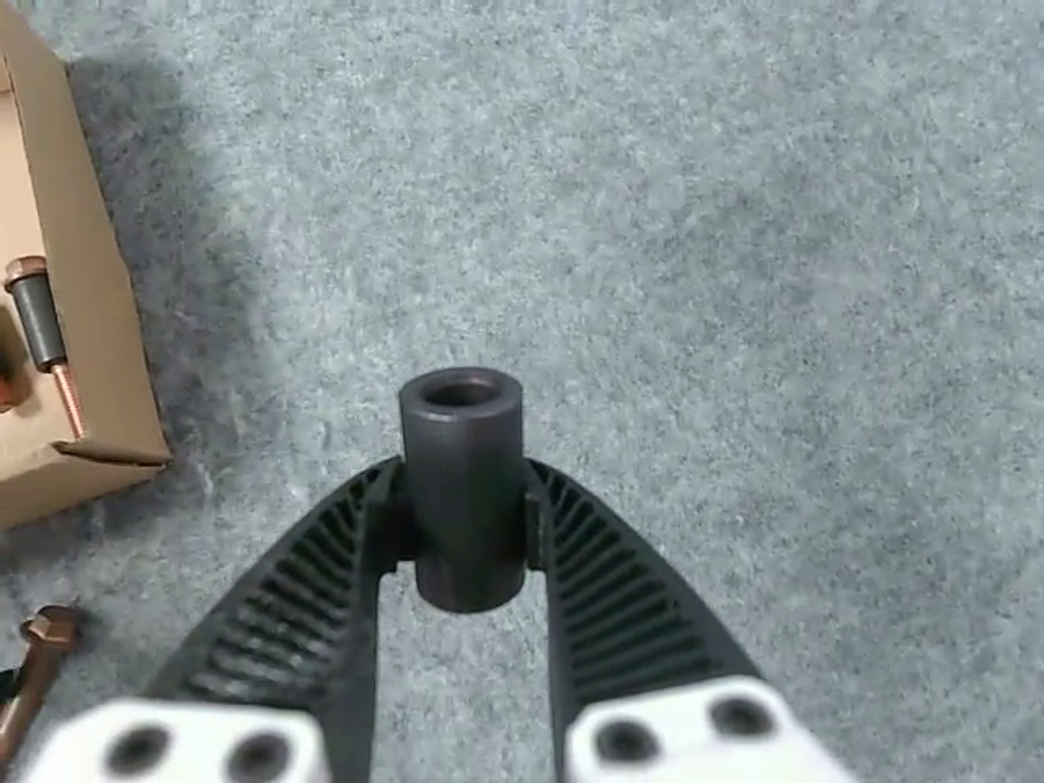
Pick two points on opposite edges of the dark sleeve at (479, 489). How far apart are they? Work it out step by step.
Real size ≈ 2.0 cm
Endpoints: (408, 493), (524, 487)
Apparent size = sqrt((524 - 408)^2 + (493 - 487)^2) = 116 px
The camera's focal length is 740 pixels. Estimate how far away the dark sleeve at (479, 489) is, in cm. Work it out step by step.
Distance from the camera = focal length * real size / apparent size = 740 * 2.0 / 116 = 12.8 cm
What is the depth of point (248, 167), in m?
0.298
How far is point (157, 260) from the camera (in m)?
0.293
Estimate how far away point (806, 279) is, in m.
0.277
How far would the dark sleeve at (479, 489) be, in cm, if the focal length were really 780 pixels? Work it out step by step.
Distance from the camera = focal length * real size / apparent size = 780 * 2.0 / 116 = 13.4 cm
